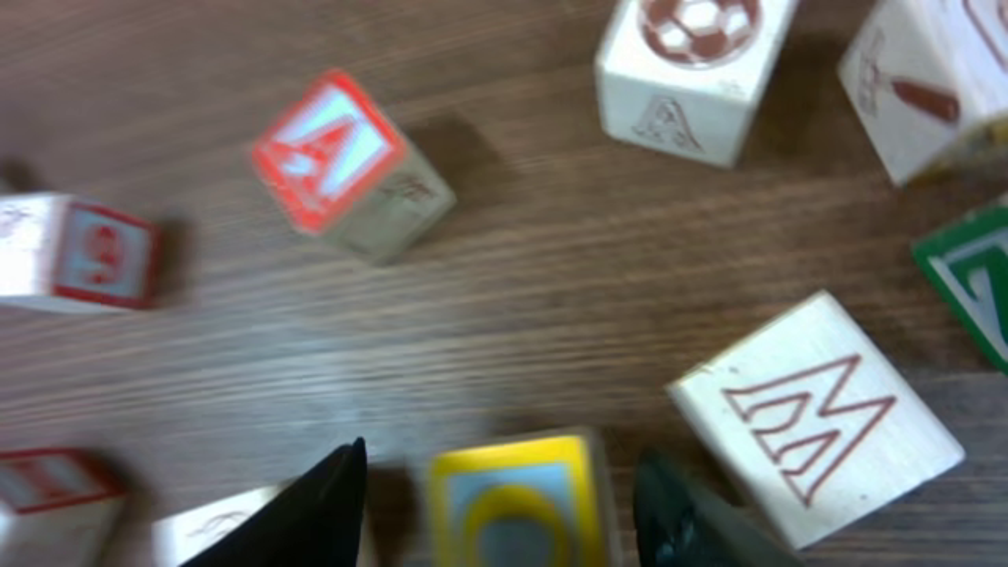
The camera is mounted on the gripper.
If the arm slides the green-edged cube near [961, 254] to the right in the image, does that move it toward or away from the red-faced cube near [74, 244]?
away from

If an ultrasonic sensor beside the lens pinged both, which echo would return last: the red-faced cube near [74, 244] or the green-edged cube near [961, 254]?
the red-faced cube

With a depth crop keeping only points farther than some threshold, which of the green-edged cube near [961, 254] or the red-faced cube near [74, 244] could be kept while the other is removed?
the red-faced cube

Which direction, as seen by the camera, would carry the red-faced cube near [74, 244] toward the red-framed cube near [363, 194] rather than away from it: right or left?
right

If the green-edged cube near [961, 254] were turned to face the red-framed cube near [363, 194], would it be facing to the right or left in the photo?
left

